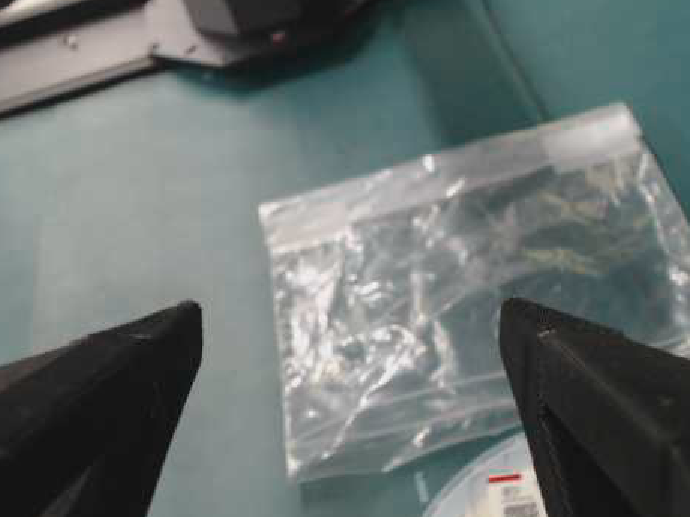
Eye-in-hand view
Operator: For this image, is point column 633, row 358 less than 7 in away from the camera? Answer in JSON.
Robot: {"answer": true}
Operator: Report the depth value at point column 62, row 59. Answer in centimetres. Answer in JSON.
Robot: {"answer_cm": 78.8}
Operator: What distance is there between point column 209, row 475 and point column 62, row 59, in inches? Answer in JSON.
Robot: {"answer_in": 18.1}
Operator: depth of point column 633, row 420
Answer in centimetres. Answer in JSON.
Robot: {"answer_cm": 9.2}
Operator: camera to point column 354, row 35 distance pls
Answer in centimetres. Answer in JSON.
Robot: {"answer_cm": 70.6}
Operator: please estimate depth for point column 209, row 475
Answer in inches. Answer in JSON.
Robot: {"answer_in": 17.6}
